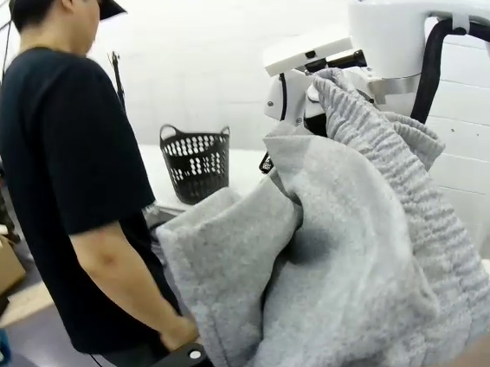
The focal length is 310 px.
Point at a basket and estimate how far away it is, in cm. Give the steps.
Pixel: (195, 156)
Edge pixels: (166, 164), (227, 166)
Span in pixels = sqrt((227 - 166)^2 + (166 - 164)^2) = 61 px
Real span ≈ 20.4 cm
Distance = focal length * real span / span in pixels = 310 * 20.4 / 61 = 103.7 cm
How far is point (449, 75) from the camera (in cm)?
118.8
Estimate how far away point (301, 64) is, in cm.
23.2
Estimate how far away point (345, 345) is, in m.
0.064
